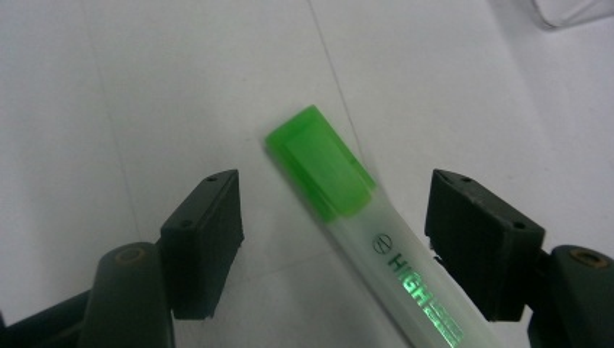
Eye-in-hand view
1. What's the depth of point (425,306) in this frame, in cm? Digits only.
11.0
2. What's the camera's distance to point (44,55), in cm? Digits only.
12.4
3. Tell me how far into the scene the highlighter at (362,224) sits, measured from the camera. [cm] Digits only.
11.3
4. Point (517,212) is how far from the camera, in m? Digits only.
0.071
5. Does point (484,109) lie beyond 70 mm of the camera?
Yes.
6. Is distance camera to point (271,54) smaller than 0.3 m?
Yes.
